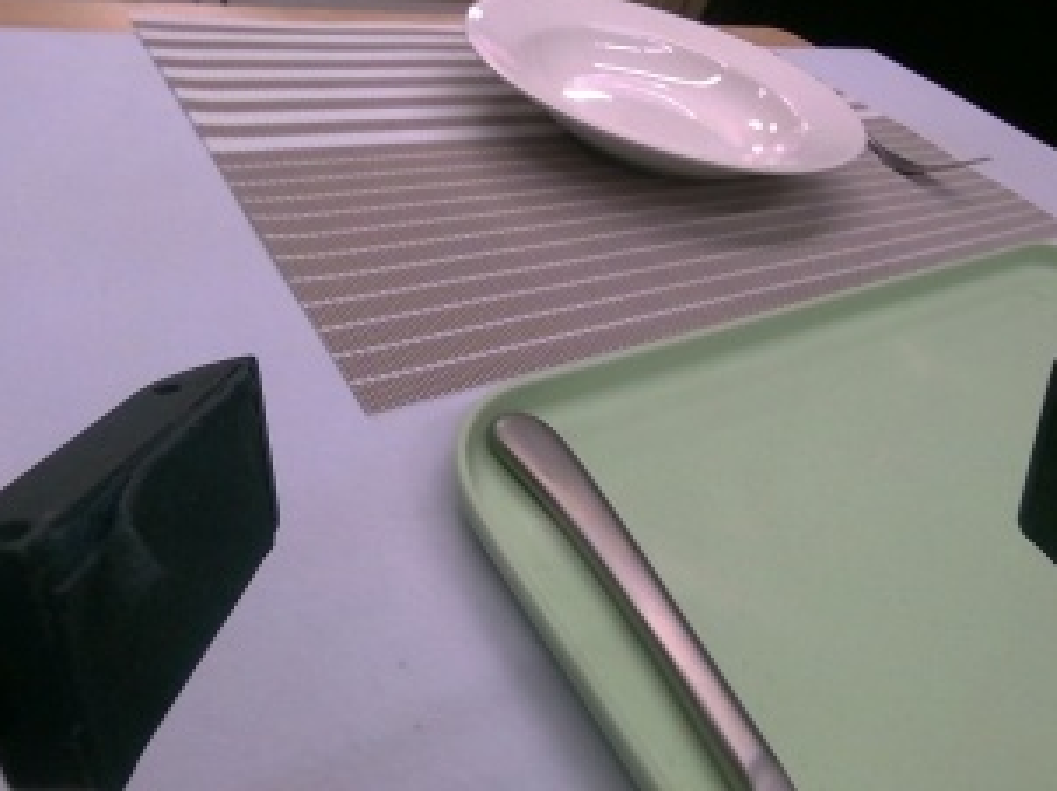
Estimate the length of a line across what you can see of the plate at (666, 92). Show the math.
Real size ≈ 19.9 cm
Edges: (466, 33), (859, 151)
Apparent size = √((859 - 466)² + (151 - 33)²) = 410 px
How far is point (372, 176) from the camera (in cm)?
31.3
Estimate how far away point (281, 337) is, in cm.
23.0
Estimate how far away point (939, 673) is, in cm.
19.1
